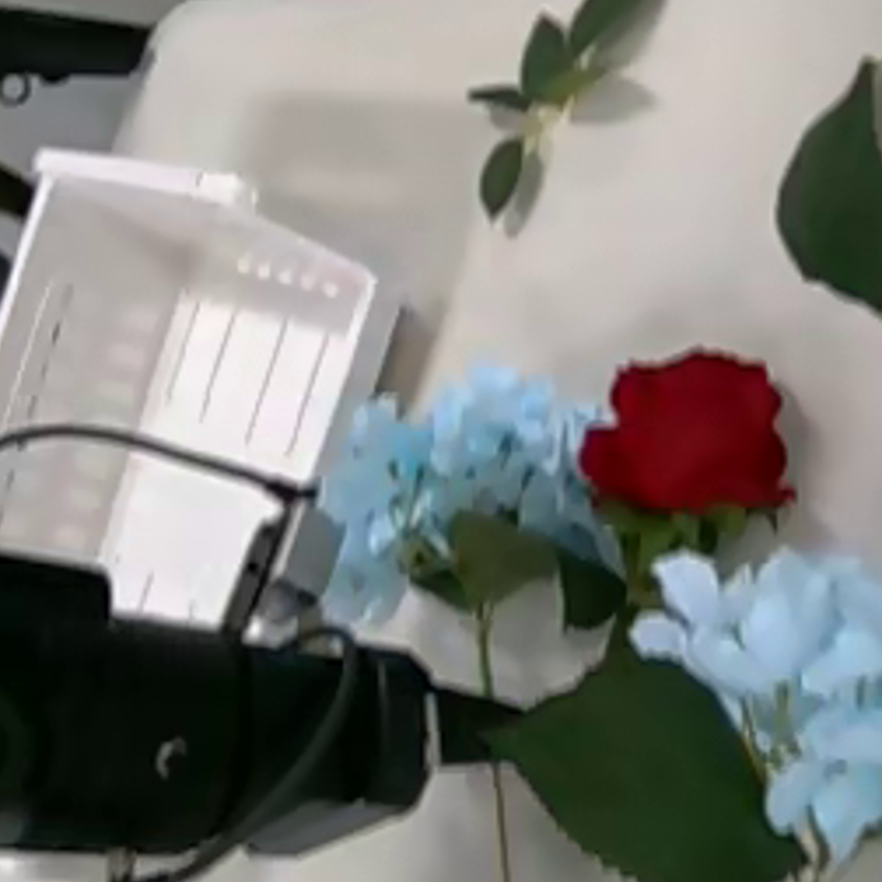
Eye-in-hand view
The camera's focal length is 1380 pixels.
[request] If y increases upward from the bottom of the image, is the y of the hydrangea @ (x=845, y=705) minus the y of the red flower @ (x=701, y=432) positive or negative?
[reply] Negative
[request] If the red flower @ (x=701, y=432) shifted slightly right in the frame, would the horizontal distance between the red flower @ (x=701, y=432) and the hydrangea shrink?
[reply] Yes
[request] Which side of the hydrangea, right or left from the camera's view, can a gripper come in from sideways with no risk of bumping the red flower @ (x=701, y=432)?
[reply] Right
